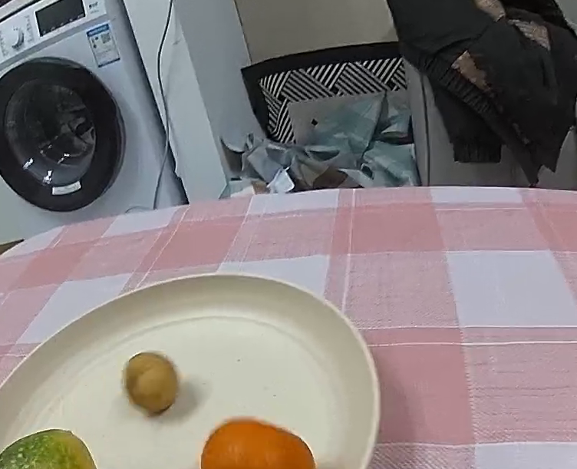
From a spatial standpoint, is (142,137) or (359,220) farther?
(142,137)

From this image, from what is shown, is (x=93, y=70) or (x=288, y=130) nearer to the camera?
(x=93, y=70)

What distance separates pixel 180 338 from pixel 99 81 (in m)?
1.046

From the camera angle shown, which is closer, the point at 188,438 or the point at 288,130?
the point at 188,438

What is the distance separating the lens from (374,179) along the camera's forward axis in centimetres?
135.5

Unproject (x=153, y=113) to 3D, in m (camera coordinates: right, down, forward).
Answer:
(-0.339, -0.334, 1.183)

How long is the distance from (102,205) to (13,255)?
87.4cm

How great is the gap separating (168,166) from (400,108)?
31.69 inches

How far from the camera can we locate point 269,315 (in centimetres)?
24.1

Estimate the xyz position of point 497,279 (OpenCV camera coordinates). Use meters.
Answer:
(0.123, 0.020, 0.258)

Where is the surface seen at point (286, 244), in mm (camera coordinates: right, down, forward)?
(-1, 7, 332)

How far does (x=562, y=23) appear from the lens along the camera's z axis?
859mm

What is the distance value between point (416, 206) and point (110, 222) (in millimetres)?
287

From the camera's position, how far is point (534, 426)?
166mm

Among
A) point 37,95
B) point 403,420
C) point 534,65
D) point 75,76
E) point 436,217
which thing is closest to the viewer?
point 403,420

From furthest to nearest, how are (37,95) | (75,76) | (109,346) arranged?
(37,95)
(75,76)
(109,346)

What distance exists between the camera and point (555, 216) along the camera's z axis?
1.031 ft

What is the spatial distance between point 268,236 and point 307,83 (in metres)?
1.344

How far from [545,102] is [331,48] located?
0.930m

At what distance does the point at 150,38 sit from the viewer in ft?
3.562

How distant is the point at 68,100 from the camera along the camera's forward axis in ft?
4.548

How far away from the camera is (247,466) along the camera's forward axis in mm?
136

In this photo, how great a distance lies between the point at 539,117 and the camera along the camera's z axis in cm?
72.7
